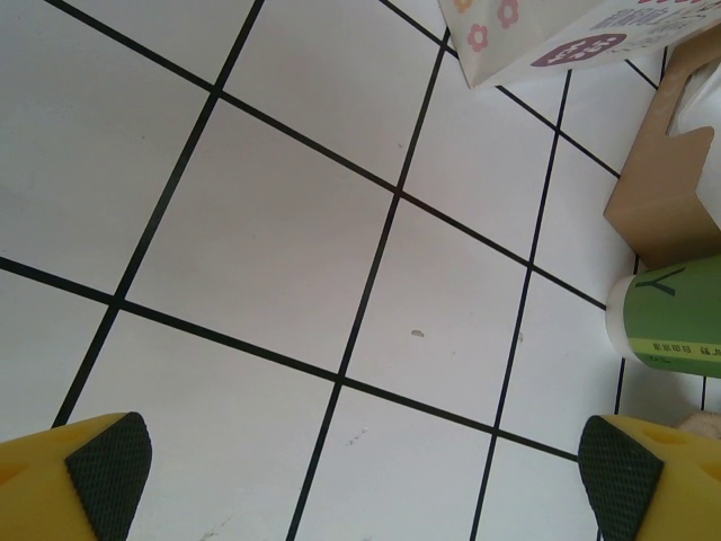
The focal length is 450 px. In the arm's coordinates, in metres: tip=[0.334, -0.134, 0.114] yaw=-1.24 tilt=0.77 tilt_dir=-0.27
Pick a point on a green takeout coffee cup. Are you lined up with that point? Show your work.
Green takeout coffee cup: at (665, 310)
Where the gripper would land if lowered straight down: (240, 388)
Error right in the picture ~ 0.236 m
Error up in the picture ~ 0.036 m
Picture right, in the arm's axes = (cos(yaw), sin(yaw)) = (cos(-1.24), sin(-1.24)) = (0.325, -0.946)
Picture up, in the arm's axes = (-sin(yaw), cos(yaw)) = (0.946, 0.325)
Move = error right * picture right + error up * picture up = 0.236 * (0.325, -0.946) + 0.036 * (0.946, 0.325) = (0.111, -0.212) m
New position = tip + move = (0.334, -0.134) + (0.111, -0.212) = (0.445, -0.346) m
Distance to move = sqrt(0.111**2 + (-0.212)**2) = 0.239 m
Lined up (within 0.02 m)? 0.239 >= 0.02, so no
